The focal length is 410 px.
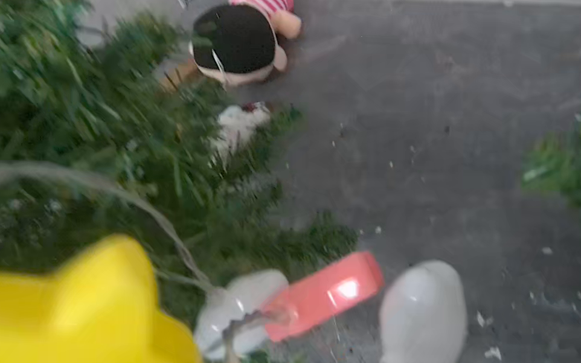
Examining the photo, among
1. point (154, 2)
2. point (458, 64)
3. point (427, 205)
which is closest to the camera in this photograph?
point (427, 205)

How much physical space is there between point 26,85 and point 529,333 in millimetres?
352

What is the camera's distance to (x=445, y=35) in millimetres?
474

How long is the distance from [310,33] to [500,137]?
0.944 ft

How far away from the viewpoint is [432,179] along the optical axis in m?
0.397

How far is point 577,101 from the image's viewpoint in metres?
0.380

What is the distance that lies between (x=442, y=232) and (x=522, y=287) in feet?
0.244

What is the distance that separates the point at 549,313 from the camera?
0.309m

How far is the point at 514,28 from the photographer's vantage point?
44.5cm

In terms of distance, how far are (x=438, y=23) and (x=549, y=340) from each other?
342 millimetres

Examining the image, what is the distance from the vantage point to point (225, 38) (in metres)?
0.484

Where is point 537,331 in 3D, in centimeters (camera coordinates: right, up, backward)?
(18.7, -10.6, -30.7)

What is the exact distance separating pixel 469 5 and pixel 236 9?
11.10 inches

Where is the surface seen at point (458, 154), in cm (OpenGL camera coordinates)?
(16.4, 2.4, -39.8)

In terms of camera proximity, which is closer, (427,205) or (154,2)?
(427,205)

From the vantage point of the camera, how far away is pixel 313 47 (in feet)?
1.801

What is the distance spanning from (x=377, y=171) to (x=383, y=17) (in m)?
0.216

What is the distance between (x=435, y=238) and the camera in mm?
367

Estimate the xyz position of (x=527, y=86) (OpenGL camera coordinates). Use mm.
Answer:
(236, 89, -406)

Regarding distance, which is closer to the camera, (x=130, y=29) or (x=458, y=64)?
(x=130, y=29)

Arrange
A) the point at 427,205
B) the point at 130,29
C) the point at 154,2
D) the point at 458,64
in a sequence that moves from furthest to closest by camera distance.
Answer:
the point at 154,2 > the point at 458,64 > the point at 427,205 > the point at 130,29

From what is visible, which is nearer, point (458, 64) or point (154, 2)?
point (458, 64)

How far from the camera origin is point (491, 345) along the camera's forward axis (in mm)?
313
